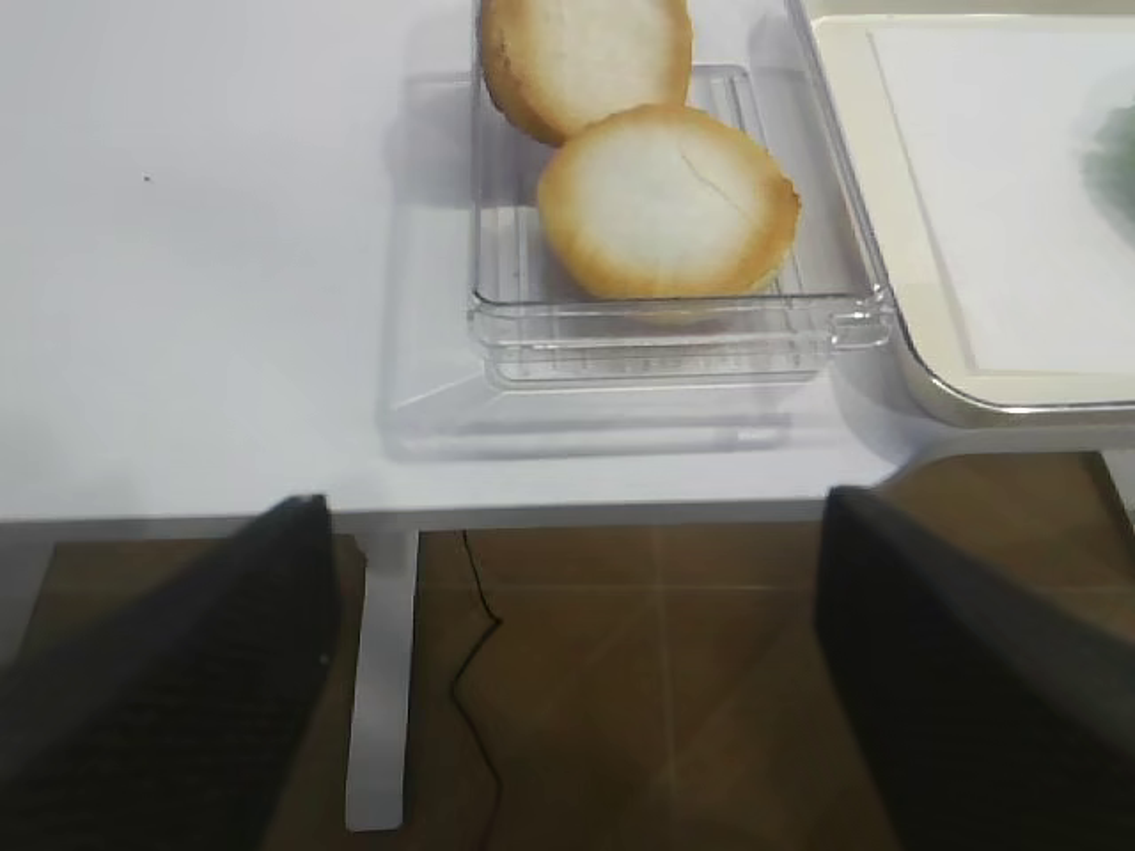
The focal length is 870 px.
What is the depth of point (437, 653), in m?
1.110
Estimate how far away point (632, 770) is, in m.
1.036
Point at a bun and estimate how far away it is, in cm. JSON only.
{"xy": [664, 204], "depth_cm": 31.5}
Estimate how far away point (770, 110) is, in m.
0.396
